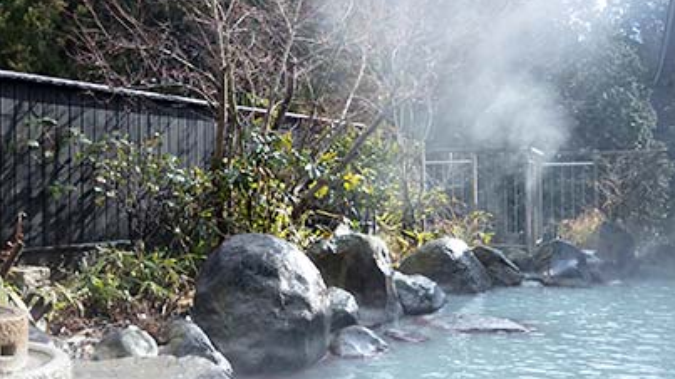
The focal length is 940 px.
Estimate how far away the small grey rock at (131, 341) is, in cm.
598.0
